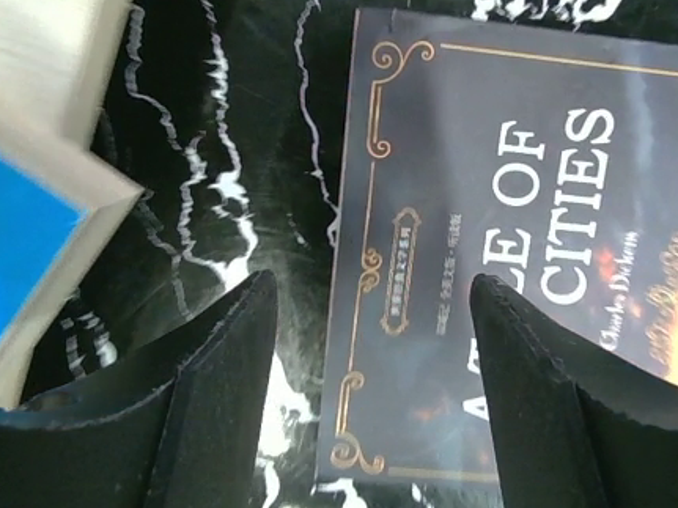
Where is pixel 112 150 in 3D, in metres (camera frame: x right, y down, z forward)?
(-0.072, -0.034, 0.201)

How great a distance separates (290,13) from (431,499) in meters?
0.173

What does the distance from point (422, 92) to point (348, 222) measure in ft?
0.145

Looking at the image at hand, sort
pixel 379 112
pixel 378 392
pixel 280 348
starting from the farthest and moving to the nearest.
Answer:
pixel 280 348 > pixel 378 392 > pixel 379 112

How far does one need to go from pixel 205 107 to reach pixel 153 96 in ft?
0.055

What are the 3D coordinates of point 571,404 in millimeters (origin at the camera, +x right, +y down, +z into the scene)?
(30, 19, 78)

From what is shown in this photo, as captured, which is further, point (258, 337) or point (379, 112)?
point (379, 112)

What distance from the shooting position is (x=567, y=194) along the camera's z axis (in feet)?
0.572

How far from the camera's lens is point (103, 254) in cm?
20.8

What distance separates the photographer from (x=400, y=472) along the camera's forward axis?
198 millimetres

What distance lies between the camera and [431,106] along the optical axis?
0.169 meters

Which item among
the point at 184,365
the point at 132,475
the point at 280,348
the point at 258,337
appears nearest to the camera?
the point at 132,475

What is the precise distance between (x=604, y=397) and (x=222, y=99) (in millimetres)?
155

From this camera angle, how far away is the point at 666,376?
0.187 m

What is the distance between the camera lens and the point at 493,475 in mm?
197

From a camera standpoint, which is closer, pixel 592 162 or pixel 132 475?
pixel 132 475

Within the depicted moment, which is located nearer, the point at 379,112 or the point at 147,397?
the point at 147,397

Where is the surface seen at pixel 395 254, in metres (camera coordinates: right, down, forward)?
(0.017, 0.000, 0.180)

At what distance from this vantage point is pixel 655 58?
0.541 ft

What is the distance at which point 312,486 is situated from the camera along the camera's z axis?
223mm

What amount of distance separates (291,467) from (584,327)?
0.366 feet

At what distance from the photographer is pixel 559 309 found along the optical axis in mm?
183

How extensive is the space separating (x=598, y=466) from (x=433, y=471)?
0.447ft
